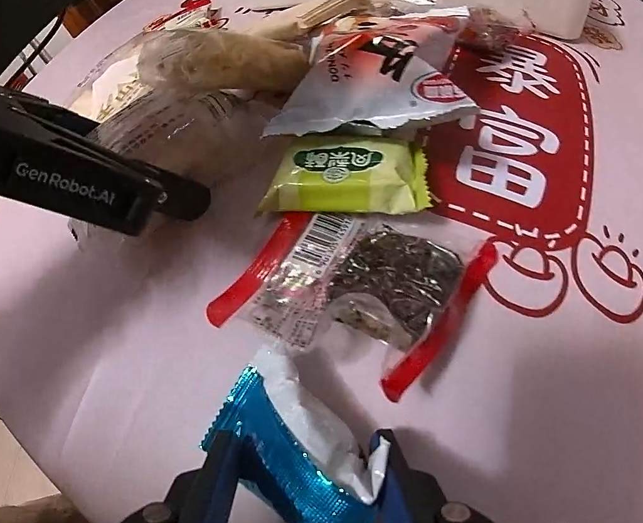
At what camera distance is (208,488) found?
2.88 inches

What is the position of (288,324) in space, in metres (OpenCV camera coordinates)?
(-0.012, 0.022, 0.134)

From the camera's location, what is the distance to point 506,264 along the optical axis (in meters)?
0.141

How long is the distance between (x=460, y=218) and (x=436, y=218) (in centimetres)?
1.0

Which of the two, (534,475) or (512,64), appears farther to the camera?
(512,64)

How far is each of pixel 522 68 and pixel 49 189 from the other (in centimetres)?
26.1

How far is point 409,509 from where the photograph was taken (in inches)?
2.69

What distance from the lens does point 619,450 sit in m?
0.097

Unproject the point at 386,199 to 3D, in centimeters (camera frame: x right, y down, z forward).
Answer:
(2.5, -2.5, 14.8)

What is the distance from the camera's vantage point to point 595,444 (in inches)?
3.96

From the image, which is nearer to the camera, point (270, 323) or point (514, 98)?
point (270, 323)

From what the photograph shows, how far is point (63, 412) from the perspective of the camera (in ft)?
0.480

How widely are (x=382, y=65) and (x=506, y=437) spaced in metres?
0.144

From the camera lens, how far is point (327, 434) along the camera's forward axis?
9.8 cm

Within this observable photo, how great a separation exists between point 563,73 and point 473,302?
0.192 metres

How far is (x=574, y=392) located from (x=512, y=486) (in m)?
0.042

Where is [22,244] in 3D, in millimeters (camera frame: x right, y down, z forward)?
(-215, -25, 219)

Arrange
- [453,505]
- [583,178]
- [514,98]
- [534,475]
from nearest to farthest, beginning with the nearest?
[453,505] < [534,475] < [583,178] < [514,98]

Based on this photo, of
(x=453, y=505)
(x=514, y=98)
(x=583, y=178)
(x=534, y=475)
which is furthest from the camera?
(x=514, y=98)

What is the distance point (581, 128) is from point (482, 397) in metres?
0.165

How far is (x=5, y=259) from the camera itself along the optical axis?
0.218 m

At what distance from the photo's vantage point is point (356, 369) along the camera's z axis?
0.132m
